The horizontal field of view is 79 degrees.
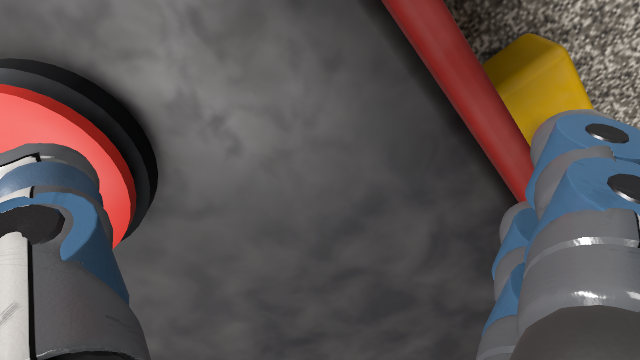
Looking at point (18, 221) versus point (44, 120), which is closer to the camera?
point (18, 221)

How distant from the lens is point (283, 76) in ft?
0.688

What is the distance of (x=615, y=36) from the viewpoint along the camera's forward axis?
3.406 feet

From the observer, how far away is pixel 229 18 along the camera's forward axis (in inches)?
7.59

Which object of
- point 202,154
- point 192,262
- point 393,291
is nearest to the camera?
point 202,154

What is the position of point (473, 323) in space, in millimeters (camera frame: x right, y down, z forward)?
(133, 124, 334)

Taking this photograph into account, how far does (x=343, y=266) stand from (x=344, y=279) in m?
0.014

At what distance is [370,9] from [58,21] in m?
0.154

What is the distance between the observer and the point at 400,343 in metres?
0.343

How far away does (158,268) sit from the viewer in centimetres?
28.0

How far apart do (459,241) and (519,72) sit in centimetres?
78.6

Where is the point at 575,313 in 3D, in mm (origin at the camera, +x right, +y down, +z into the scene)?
(33, 17, 50)

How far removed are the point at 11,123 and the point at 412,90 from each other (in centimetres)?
19.9

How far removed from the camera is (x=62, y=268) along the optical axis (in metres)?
0.066

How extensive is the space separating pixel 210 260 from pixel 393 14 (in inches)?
7.94

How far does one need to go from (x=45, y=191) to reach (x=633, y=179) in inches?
4.63

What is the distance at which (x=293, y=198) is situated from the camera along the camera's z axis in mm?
253

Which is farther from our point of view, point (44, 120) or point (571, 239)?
point (44, 120)

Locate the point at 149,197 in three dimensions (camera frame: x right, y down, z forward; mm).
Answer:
(-100, 10, 228)

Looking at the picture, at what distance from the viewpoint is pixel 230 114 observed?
220mm

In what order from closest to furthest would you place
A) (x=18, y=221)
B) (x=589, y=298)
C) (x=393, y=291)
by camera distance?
(x=589, y=298), (x=18, y=221), (x=393, y=291)

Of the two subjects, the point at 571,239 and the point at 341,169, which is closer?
the point at 571,239

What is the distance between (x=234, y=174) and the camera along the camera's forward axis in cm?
24.1
